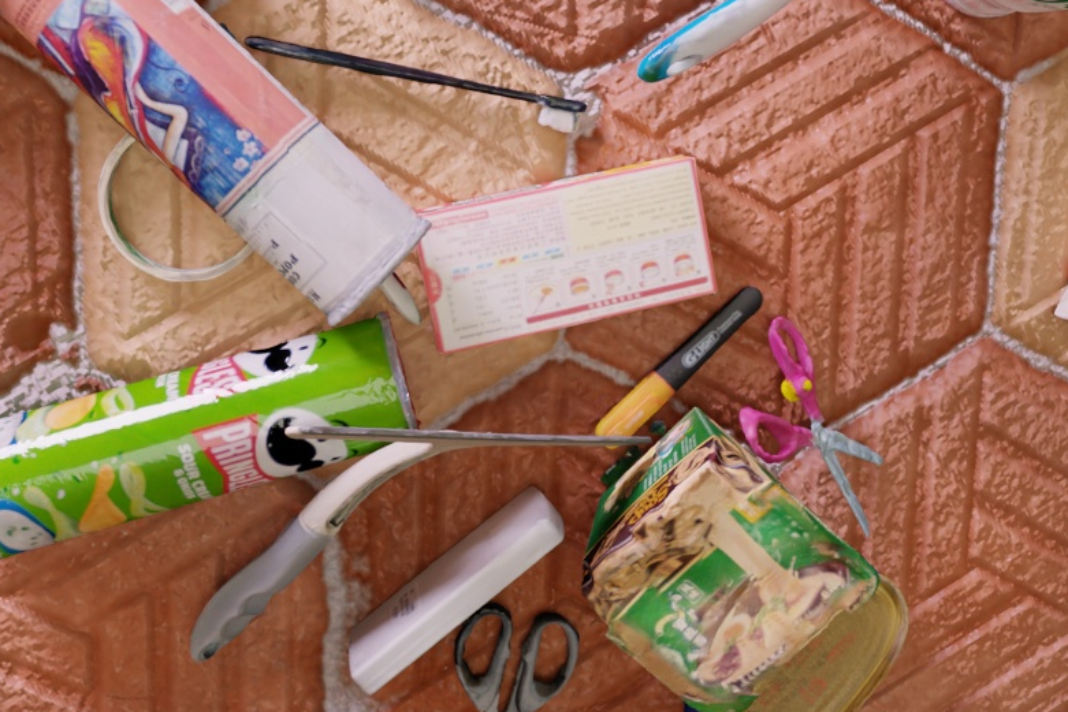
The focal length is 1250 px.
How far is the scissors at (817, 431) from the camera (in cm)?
69.5
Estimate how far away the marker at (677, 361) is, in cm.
70.4
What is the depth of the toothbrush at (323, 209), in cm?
65.5
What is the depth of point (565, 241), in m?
0.66
